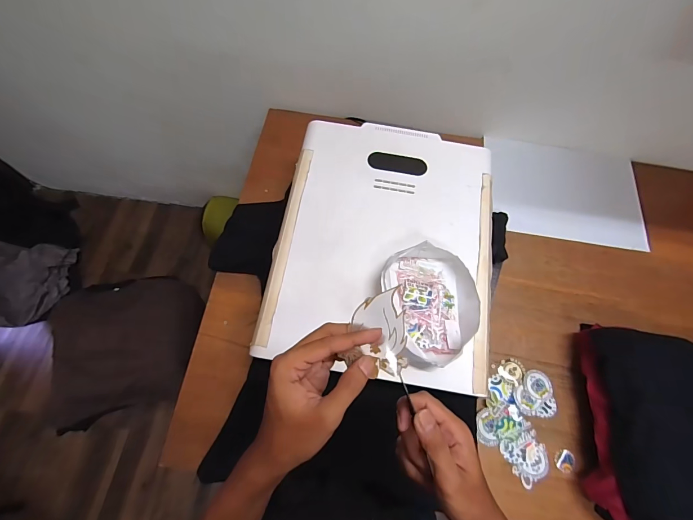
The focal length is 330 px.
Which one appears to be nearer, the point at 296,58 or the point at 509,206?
the point at 509,206

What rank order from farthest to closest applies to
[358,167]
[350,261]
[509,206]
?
[509,206], [358,167], [350,261]

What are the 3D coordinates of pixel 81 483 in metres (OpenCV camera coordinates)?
(-0.984, 0.829, 1.241)

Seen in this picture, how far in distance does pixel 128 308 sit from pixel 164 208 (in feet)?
2.72

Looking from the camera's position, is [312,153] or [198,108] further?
[198,108]

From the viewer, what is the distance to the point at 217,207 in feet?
5.03

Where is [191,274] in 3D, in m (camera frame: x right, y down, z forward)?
(-0.737, 0.068, 1.584)

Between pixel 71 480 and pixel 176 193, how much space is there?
4.116 feet

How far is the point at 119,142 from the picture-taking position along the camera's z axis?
1593 millimetres

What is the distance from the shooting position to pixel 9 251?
1523mm

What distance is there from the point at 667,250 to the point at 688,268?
0.06 metres

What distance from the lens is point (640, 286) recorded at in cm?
80.3

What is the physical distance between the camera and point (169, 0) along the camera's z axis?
1372mm

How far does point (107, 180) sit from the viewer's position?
175.9cm

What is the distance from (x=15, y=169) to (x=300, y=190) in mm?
1802

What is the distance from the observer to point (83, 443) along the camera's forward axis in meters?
1.29

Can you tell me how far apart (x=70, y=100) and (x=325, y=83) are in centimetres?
117.0

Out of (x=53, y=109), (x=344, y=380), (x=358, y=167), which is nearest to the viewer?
(x=344, y=380)

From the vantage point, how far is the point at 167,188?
1.73 m

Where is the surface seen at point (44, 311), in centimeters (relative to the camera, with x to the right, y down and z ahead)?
(-134.4, 23.0, 148.7)

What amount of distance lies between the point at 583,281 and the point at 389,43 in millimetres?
916

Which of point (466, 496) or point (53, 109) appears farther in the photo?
point (53, 109)

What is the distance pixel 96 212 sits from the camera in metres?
1.72
